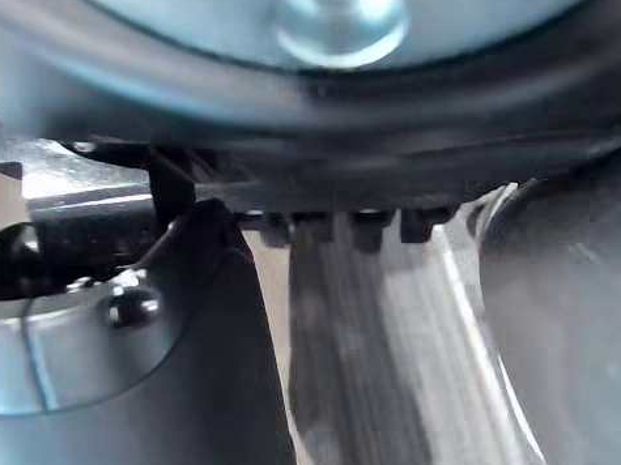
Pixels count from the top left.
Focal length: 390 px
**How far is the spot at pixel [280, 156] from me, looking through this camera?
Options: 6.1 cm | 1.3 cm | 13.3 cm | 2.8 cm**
6.1 cm

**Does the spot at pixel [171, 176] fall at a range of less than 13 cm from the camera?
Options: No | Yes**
Yes

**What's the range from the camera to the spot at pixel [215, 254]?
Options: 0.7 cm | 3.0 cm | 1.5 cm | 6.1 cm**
6.1 cm

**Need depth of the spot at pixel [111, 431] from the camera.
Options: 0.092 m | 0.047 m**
0.047 m

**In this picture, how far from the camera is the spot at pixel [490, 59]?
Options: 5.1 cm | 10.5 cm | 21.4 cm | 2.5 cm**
5.1 cm

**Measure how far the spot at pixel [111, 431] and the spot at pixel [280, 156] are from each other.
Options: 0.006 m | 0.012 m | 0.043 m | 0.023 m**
0.043 m

